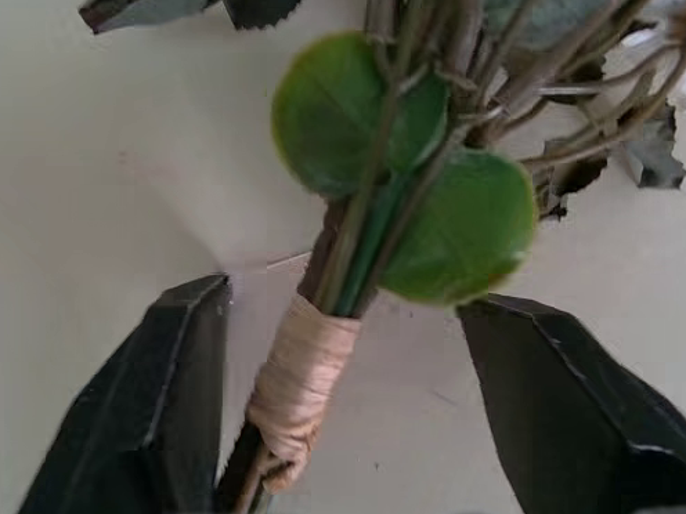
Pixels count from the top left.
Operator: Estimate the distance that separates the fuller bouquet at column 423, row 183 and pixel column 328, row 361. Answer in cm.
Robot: 3.1 centimetres
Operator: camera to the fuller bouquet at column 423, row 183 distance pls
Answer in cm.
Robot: 7.8 centimetres
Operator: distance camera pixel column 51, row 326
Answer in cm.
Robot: 10.2 centimetres
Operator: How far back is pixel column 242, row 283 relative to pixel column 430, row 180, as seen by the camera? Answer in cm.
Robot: 2.8 centimetres
